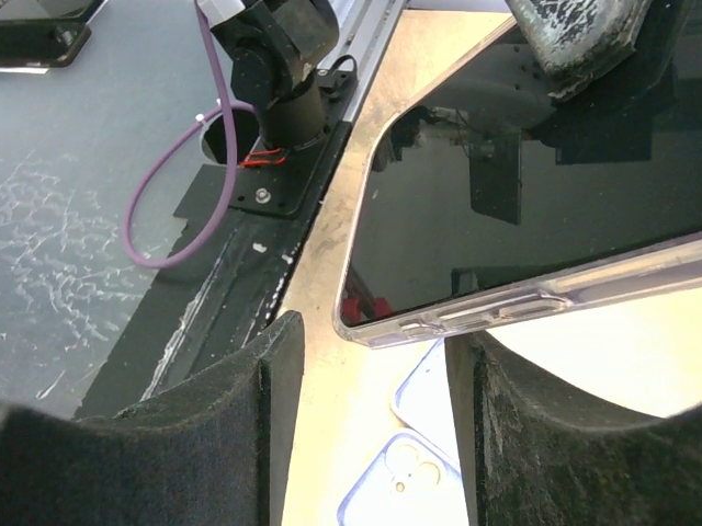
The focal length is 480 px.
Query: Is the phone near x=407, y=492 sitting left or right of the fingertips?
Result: Right.
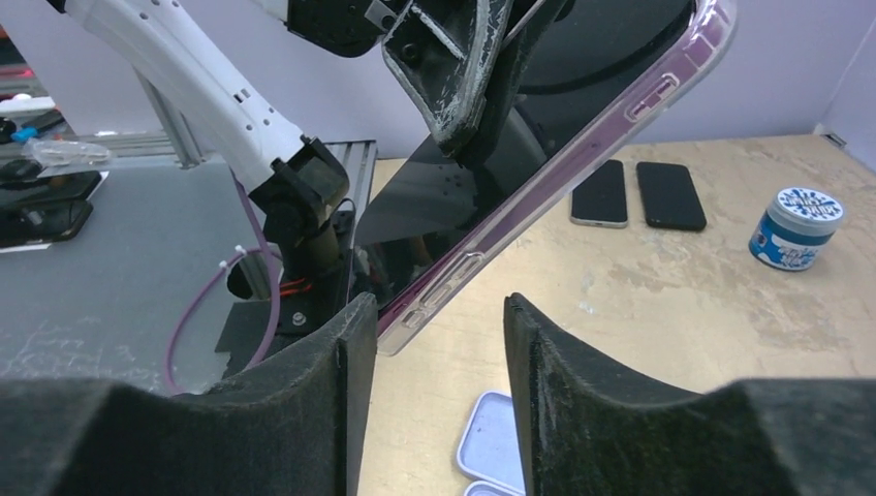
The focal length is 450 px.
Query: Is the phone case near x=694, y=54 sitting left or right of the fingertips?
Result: Right.
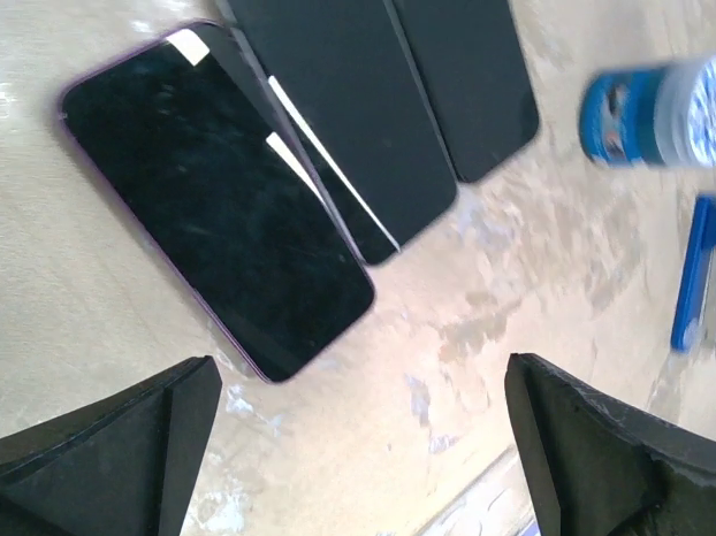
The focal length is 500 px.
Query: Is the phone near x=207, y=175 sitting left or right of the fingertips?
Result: Left.
